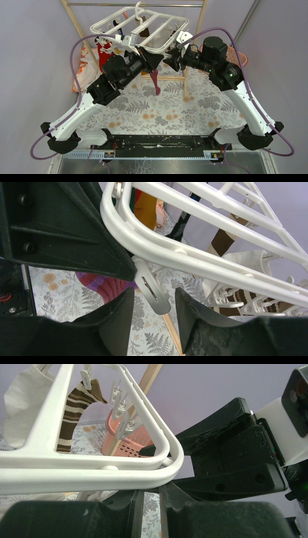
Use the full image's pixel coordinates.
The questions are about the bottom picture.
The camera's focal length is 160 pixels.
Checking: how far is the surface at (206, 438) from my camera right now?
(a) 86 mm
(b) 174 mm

(b) 174 mm

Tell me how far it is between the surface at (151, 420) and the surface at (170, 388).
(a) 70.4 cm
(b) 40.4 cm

(a) 70.4 cm

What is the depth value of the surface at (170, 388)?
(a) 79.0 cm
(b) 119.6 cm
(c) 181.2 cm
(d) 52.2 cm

(a) 79.0 cm

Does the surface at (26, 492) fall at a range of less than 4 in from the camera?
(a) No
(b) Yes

(b) Yes

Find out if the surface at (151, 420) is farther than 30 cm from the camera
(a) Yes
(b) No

(b) No

